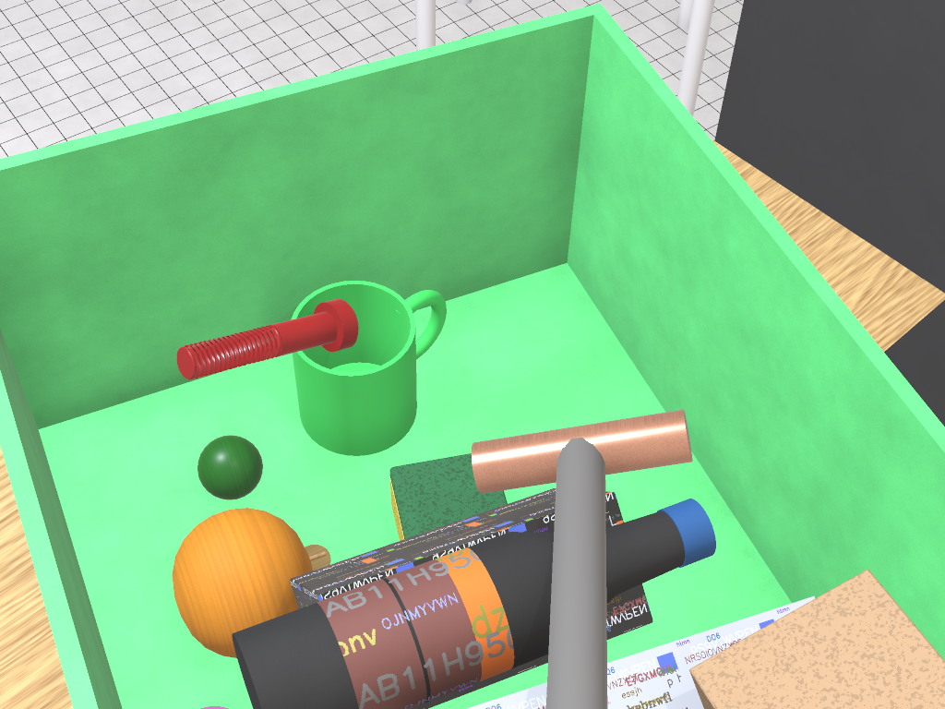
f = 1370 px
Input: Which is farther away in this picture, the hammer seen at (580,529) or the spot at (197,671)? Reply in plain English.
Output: Of the two, the hammer seen at (580,529) and the spot at (197,671), the farther is the spot at (197,671).
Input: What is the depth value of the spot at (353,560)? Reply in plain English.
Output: From the lens, the spot at (353,560) is about 29.0 inches away.
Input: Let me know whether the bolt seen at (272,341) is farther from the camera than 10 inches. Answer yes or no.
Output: yes
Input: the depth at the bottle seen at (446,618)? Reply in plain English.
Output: The scene depth at the bottle seen at (446,618) is 24.1 inches.
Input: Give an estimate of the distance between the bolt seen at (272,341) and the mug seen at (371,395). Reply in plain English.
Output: The straight-line distance between the bolt seen at (272,341) and the mug seen at (371,395) is 2.8 inches.
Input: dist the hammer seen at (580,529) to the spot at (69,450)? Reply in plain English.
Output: A straight line from the hammer seen at (580,529) to the spot at (69,450) would be 15.6 inches long.
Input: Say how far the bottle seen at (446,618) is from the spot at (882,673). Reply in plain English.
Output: The real-world distance between the bottle seen at (446,618) and the spot at (882,673) is approximately 7.4 inches.
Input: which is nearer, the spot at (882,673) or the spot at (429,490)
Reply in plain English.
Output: Of the spot at (429,490) and the spot at (882,673), the one nearer the lens is the spot at (882,673).
